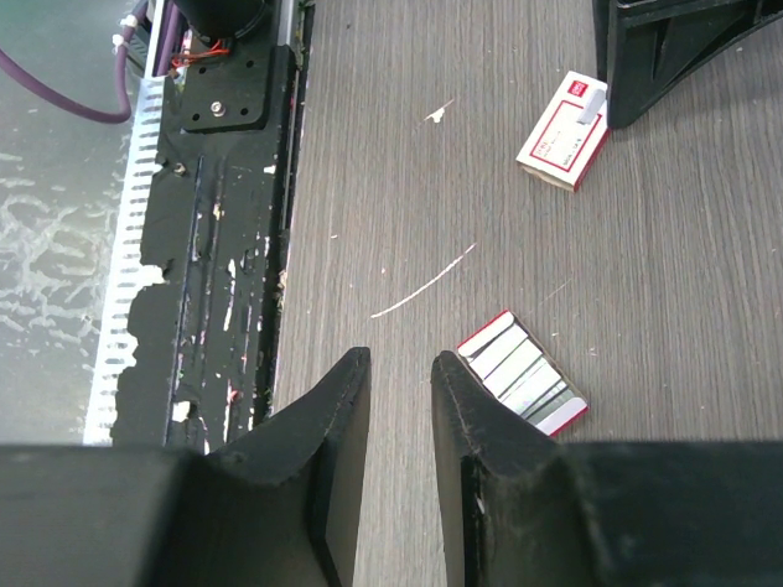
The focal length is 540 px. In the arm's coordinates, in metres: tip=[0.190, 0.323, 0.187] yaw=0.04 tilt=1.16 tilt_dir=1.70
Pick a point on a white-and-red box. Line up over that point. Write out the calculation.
White-and-red box: pixel (570, 134)
Going straight down, the gripper lands at: (460, 406)
Error right in the image ≈ 0.073 m
Error up in the image ≈ 0.158 m
Image right, in the arm's axes = (cos(yaw), sin(yaw)) = (cos(0.04), sin(0.04)) = (0.999, 0.040)
Image up, in the arm's axes = (-sin(yaw), cos(yaw)) = (-0.040, 0.999)
Move = error right × image right + error up × image up = 0.073 × (0.999, 0.040) + 0.158 × (-0.040, 0.999) = (0.067, 0.161) m
Goal = tip + move = (0.190, 0.323) + (0.067, 0.161) = (0.257, 0.484) m
Distance to move = √(0.067² + 0.161²) = 0.174 m
Already lined up (within 0.02 m)? 0.174 ≥ 0.02, so no
